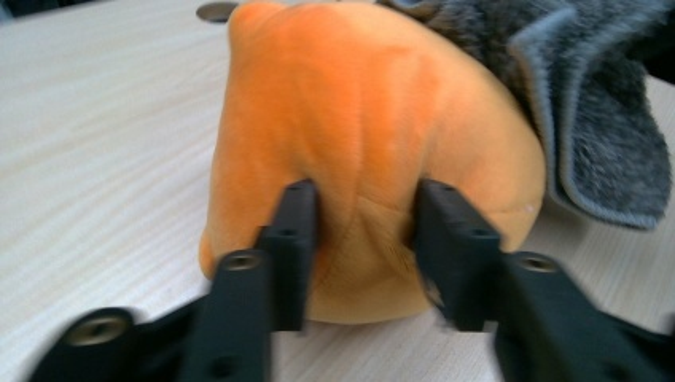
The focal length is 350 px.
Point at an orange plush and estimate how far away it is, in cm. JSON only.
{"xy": [363, 110], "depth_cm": 9.2}
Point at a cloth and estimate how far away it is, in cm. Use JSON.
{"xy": [554, 45], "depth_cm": 11.4}
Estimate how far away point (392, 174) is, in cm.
9.2
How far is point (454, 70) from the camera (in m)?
0.119
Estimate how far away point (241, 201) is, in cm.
10.6
